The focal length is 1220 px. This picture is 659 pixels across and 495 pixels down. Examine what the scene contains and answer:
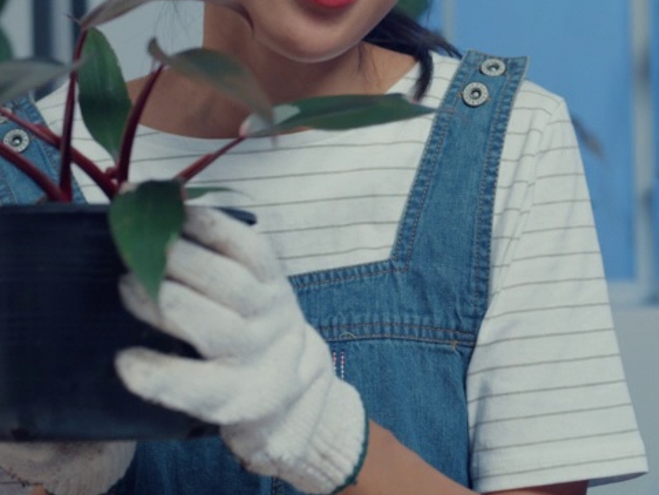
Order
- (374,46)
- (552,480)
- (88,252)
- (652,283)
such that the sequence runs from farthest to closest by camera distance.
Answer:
(652,283), (374,46), (552,480), (88,252)

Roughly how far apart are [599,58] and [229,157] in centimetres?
153

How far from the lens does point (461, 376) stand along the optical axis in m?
0.90

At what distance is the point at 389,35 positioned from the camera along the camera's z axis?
1028 millimetres

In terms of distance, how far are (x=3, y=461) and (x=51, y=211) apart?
0.60 ft

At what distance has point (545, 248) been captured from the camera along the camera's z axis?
90cm

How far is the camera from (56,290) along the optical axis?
0.49 m

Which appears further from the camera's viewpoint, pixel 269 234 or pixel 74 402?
pixel 269 234

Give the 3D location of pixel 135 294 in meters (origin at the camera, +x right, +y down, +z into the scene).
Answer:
(-0.07, 0.02, 0.49)

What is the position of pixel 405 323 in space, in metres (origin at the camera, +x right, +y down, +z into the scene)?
(0.06, 0.06, 0.89)

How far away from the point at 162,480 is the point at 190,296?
43 centimetres

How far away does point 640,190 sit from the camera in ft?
7.60

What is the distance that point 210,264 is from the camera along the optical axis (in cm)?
50

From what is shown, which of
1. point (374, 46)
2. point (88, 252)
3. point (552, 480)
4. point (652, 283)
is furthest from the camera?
point (652, 283)

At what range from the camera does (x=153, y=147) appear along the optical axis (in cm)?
98

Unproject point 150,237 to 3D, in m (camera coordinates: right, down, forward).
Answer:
(-0.06, 0.00, 0.45)

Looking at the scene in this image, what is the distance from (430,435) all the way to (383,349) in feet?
0.23

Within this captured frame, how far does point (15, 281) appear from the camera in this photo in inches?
19.4

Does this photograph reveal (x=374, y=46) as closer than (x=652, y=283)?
Yes

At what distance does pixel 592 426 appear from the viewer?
0.84 metres

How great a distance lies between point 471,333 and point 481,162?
0.42 feet

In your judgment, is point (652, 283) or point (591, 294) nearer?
point (591, 294)

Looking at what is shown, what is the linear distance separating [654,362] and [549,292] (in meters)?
1.37
